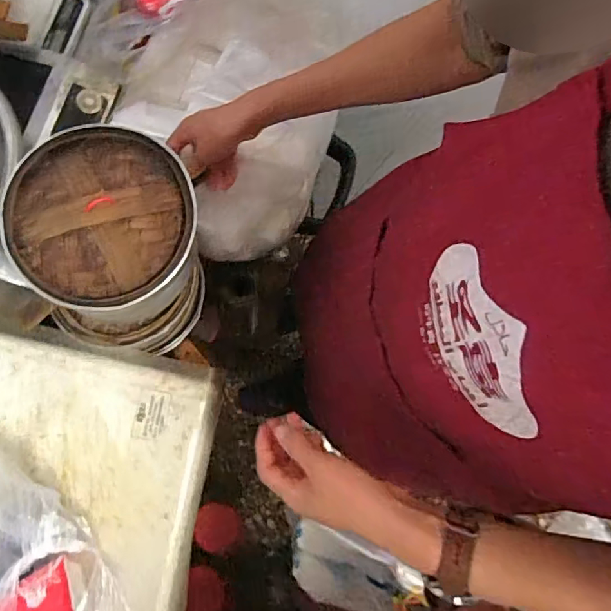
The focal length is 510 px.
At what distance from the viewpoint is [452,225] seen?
1.291 ft

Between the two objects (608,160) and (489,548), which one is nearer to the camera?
(608,160)

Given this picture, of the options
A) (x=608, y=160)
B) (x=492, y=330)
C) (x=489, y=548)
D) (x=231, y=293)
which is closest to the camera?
(x=608, y=160)

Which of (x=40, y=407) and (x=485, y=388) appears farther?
(x=40, y=407)

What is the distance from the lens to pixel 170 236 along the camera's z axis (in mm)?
544

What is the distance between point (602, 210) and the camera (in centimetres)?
26.8

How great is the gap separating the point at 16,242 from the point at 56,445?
268 mm

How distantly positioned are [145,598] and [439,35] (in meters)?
0.695

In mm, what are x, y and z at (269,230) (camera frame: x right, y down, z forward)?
(-58, -116, 751)

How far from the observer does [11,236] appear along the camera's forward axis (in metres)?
0.498

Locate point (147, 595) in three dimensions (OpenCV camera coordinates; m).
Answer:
(-0.190, 0.327, 0.624)

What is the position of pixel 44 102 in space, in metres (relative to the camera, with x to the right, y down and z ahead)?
(-0.383, -0.298, 0.655)

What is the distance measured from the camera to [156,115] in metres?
0.709

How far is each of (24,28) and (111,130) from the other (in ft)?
0.968

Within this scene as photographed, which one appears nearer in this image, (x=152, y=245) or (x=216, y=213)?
(x=152, y=245)

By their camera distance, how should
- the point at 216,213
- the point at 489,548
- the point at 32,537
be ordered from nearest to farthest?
the point at 489,548
the point at 32,537
the point at 216,213

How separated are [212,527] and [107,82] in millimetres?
1088

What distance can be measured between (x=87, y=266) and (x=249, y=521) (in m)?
1.046

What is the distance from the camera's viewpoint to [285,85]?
1.816ft

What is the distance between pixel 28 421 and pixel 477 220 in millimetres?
565

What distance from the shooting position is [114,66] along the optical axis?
0.700m

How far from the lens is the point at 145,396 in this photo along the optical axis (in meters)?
0.647

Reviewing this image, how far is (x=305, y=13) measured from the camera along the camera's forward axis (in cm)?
71.6
